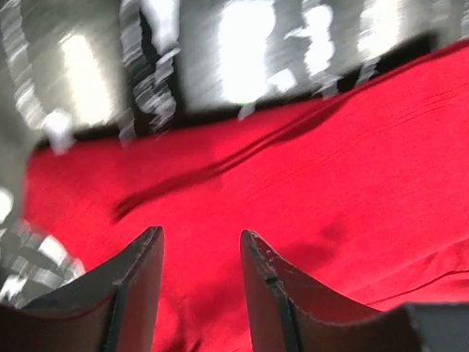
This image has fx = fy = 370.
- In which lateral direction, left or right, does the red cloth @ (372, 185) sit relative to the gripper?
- Right.
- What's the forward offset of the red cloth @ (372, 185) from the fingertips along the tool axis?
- Roughly 0.044 metres.
